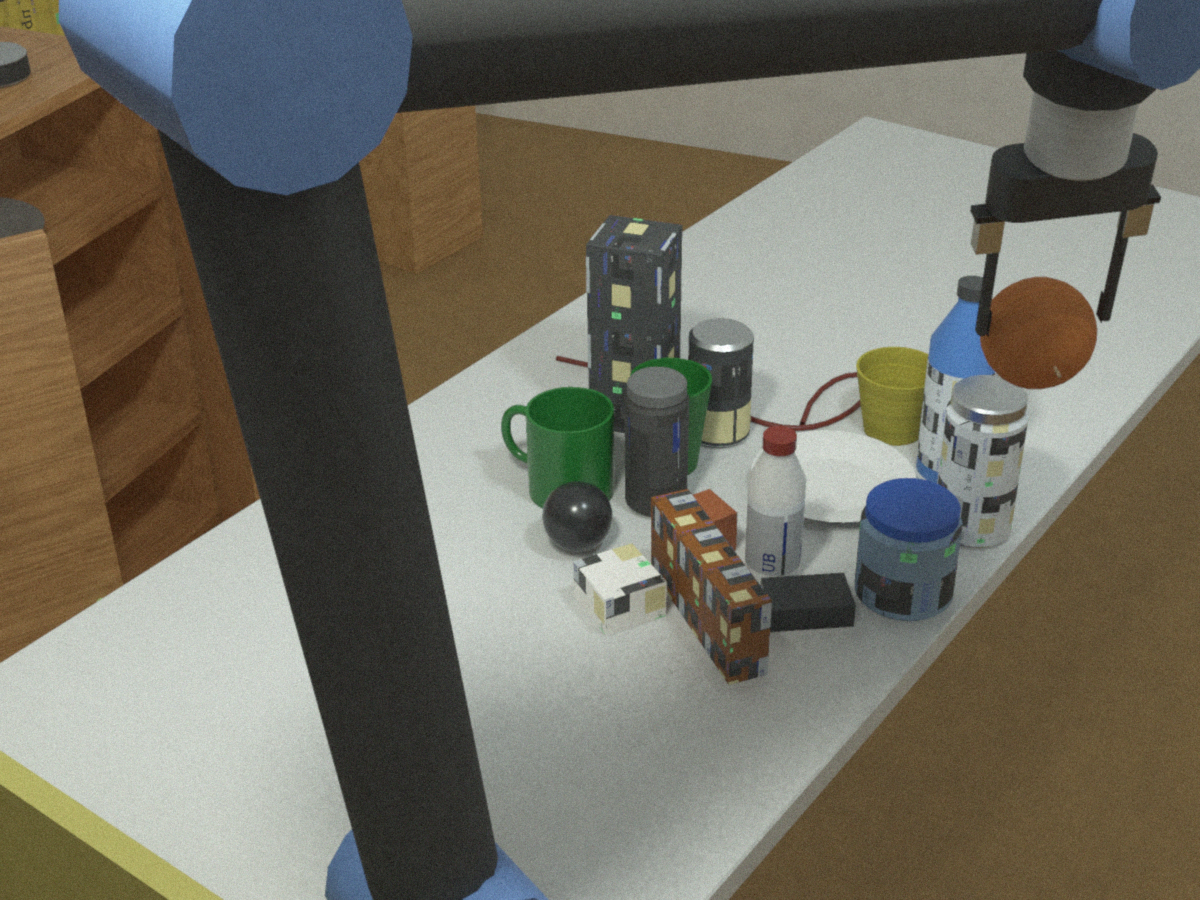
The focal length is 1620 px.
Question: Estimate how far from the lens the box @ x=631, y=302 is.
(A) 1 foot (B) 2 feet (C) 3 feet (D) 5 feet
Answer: (D)

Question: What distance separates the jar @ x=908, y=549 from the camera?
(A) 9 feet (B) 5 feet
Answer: (B)

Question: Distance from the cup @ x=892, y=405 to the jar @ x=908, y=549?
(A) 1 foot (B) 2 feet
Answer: (A)

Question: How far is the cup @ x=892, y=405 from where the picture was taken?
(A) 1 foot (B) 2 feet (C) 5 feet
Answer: (C)

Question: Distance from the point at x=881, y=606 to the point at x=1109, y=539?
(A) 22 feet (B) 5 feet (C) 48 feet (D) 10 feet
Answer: (B)

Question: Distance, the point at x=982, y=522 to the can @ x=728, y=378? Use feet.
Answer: 1 foot

